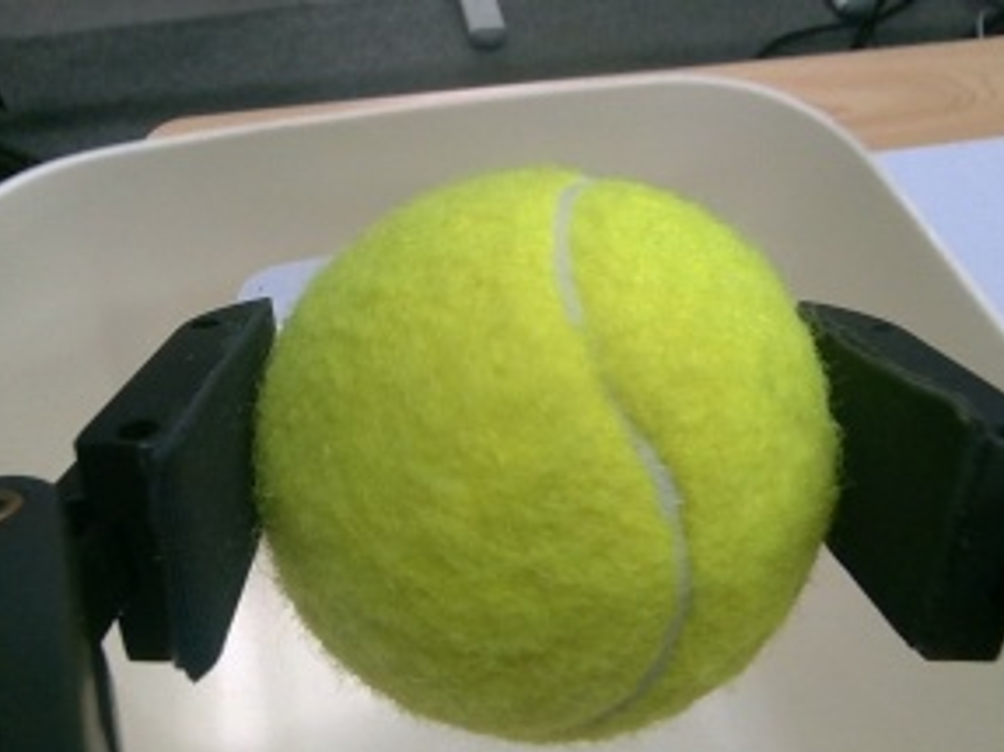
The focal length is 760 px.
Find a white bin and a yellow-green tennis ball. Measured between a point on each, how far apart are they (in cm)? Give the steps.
White bin: at (855, 743), depth ≈ 19.1 cm
Yellow-green tennis ball: at (547, 435), depth ≈ 7.5 cm
Offset across the image ≈ 11.9 cm
Depth offset = 19.1 - 7.5 = 11.6 cm
Total distance = sqrt(offset across the image^2 + depth offset^2) = sqrt(11.9^2 + 11.6^2) = 16.6 cm
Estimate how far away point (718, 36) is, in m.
1.538
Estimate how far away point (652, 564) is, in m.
0.077
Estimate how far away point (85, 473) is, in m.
0.076
